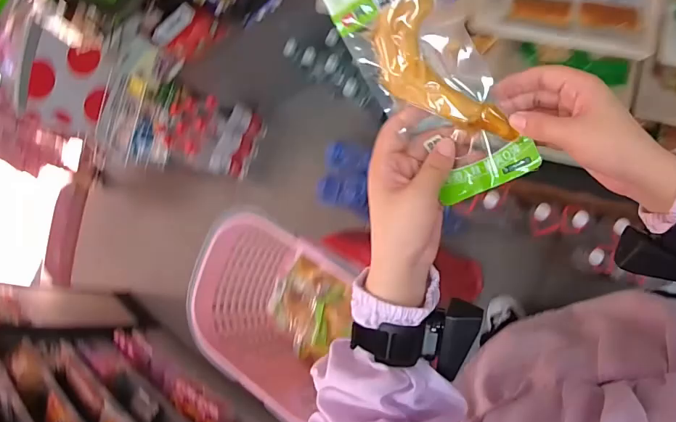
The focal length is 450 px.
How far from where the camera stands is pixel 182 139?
147.8 centimetres

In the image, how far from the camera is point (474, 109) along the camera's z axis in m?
0.303

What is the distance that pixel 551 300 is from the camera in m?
1.289

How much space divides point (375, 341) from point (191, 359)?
5.157 ft

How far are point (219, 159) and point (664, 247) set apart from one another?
60.62 inches

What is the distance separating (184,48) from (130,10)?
0.650ft

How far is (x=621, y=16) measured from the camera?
418 millimetres

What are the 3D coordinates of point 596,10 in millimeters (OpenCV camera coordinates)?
(302, -241, 431)

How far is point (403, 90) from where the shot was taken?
0.316 m

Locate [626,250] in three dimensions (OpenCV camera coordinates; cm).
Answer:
(20.5, 3.5, 27.6)

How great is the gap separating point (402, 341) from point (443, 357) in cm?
4.6

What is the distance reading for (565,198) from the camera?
3.289ft

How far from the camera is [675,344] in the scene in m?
0.332

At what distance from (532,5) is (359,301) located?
0.411m

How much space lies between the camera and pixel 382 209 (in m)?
0.325

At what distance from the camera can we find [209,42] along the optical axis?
1.173m

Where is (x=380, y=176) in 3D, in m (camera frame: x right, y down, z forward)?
(0.031, -0.025, 0.327)
